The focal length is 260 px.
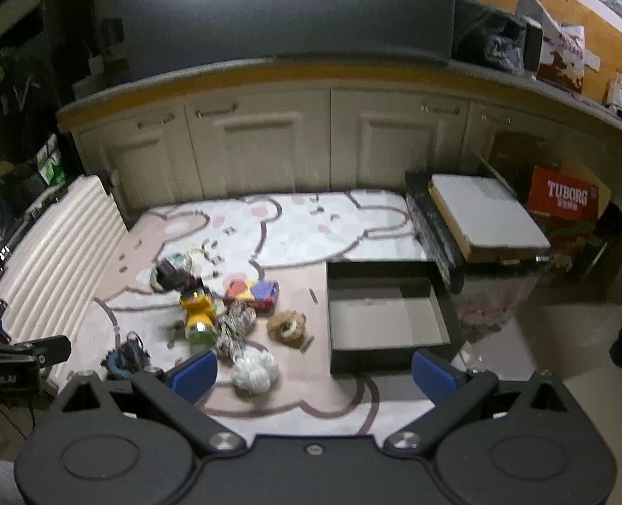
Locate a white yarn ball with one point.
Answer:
(255,369)

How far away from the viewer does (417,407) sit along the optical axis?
310 mm

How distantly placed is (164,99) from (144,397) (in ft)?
2.419

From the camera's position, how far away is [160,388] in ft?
0.231

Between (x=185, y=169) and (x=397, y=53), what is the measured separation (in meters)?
0.700

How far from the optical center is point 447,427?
52mm

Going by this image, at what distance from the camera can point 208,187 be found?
29.40 inches

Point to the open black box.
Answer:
[383,317]

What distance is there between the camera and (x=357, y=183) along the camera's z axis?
79.0 centimetres

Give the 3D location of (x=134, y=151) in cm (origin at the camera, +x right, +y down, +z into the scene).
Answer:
(-54.9, -32.3, 61.7)

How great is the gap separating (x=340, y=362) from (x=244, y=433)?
18.2 cm

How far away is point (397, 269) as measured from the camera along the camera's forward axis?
1.626 ft

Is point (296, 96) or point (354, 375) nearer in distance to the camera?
point (354, 375)

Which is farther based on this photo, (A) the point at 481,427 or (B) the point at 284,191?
(B) the point at 284,191

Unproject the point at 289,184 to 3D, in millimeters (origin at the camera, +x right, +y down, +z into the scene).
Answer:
(-66, -215, 784)

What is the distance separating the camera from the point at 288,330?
1.386 feet

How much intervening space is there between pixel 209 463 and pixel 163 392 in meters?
0.039

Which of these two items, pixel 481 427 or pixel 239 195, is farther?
pixel 239 195

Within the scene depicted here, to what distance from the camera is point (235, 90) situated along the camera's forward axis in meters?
0.553
